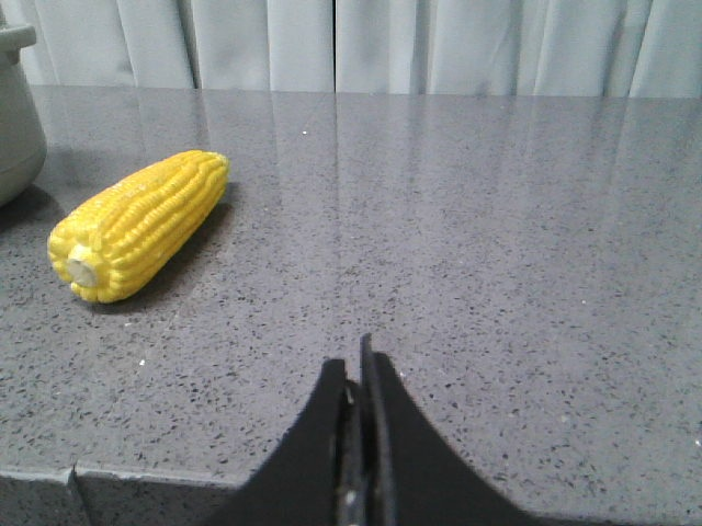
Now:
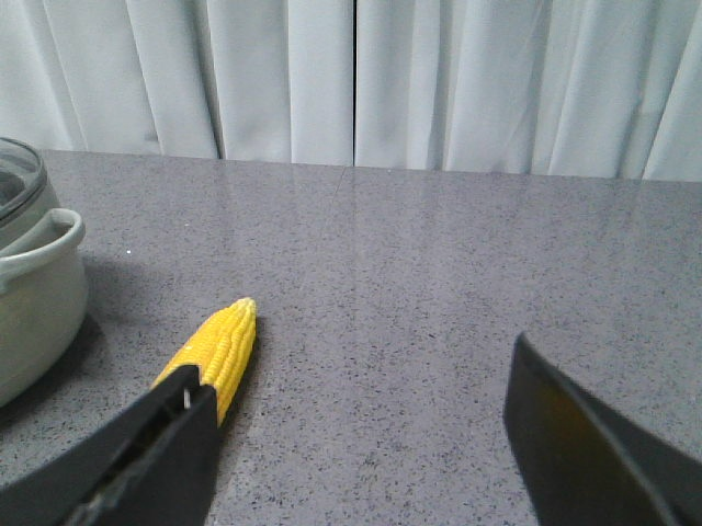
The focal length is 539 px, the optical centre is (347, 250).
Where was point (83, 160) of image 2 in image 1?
[53, 90]
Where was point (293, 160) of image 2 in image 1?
[272, 88]
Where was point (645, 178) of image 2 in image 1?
[631, 95]
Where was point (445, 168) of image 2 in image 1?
[429, 92]
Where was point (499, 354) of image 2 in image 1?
[489, 203]
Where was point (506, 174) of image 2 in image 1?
[491, 96]
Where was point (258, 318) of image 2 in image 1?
[230, 181]
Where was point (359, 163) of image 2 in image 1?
[340, 89]
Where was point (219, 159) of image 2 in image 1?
[195, 88]
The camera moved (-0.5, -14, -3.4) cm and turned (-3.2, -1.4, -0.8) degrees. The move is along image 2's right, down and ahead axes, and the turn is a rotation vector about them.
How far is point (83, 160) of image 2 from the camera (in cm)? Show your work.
Match in image 1: (53, 90)
Lens distortion: small
Without the rotation = (53, 90) rotated by (3.2, 1.4, 0.8) degrees = (67, 55)
Parallax in y = 55 - 160 = -105 px
Pixels from centre = 55 - 250 = -195 px
Depth = (focal length * move down - pixels from centre * move ahead) / parallax = (539 * (-14) - (-195) * (-3.4)) / (-105) = (-7546 - 663) / (-105) = -8209 / (-105) = 78.2 cm
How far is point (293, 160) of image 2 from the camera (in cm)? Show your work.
Match in image 1: (272, 88)
Lens distortion: small
Without the rotation = (272, 88) rotated by (3.2, 1.4, 0.8) degrees = (287, 54)
Parallax in y = 54 - 160 = -106 px
Pixels from centre = 54 - 250 = -196 px
Depth = (focal length * move down - pixels from centre * move ahead) / parallax = (539 * (-14) - (-196) * (-3.4)) / (-106) = (-7546 - 666.4) / (-106) = -8212.4 / (-106) = 77.5 cm
